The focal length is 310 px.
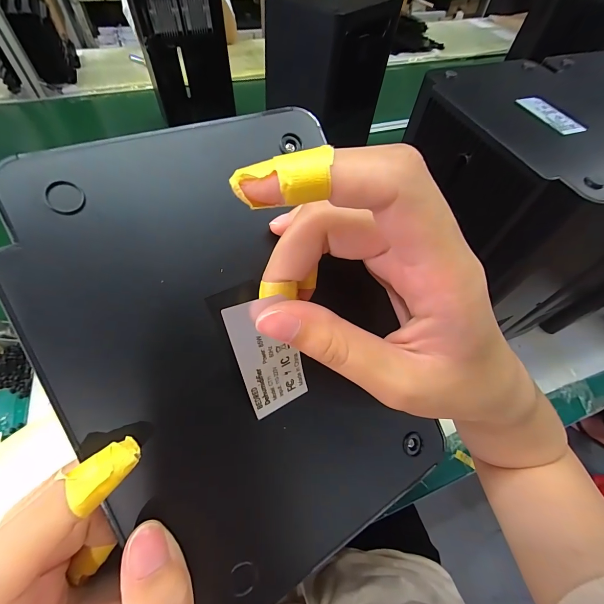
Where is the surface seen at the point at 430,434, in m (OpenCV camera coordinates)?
(0.188, 0.195, 0.455)

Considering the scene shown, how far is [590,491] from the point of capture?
0.240 meters

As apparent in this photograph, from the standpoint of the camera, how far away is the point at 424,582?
16.62 inches

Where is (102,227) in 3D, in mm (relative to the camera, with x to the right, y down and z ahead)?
(-75, -28, 116)

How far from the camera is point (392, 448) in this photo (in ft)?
1.562

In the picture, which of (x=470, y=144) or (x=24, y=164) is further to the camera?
(x=470, y=144)

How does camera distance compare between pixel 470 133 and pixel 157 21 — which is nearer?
pixel 470 133

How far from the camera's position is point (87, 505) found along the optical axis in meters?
0.090

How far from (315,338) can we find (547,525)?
255 mm

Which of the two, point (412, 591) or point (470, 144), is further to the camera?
point (412, 591)

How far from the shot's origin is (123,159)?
117 millimetres

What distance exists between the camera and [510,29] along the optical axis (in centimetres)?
144.6

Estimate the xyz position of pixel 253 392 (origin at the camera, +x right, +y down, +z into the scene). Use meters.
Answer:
(-0.019, 0.036, 0.123)

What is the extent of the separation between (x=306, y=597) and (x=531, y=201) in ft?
1.683

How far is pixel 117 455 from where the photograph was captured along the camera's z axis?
9.8 centimetres

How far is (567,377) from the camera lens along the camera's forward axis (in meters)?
0.513

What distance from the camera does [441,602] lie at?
15.36 inches

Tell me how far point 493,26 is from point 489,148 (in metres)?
1.928

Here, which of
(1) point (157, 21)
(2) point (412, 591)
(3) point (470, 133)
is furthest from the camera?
(1) point (157, 21)

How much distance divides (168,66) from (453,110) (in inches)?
35.41

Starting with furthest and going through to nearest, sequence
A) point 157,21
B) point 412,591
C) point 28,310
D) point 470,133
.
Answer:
1. point 157,21
2. point 412,591
3. point 470,133
4. point 28,310

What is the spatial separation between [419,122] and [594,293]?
39.0 centimetres
